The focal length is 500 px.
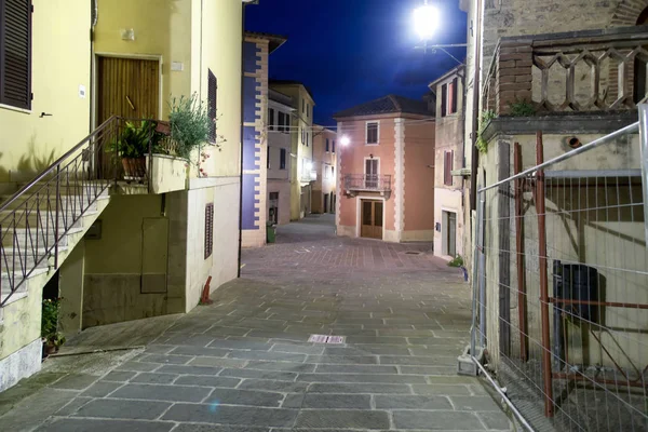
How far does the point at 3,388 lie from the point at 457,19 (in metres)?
20.9

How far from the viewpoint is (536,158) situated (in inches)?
234

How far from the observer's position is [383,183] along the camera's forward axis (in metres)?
30.3

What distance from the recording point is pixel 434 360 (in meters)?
6.63

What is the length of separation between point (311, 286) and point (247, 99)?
1444cm

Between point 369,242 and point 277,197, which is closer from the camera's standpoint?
point 369,242

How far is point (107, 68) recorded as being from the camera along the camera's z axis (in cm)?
973

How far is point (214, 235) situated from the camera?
40.9ft

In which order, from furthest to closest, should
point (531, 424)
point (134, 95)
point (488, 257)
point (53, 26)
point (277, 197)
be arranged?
point (277, 197), point (134, 95), point (53, 26), point (488, 257), point (531, 424)

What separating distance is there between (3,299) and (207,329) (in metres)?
3.81

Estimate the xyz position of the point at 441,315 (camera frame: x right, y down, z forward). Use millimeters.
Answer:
(2355, 2007, 10117)

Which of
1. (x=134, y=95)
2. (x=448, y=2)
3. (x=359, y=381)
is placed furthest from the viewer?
(x=448, y=2)

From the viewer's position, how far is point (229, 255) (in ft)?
47.0

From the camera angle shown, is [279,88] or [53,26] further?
[279,88]

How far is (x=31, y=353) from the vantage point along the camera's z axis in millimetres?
5211

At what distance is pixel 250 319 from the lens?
30.3 ft

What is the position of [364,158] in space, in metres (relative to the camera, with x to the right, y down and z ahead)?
(2.54, -3.63, 31.59)

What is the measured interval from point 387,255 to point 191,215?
1451cm

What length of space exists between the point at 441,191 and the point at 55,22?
62.4 feet

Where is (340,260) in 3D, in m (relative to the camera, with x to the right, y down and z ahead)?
(0.68, 1.83, 20.59)

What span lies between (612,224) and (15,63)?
8.05m

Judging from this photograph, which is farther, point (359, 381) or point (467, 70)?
point (467, 70)

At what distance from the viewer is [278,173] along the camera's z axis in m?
35.7
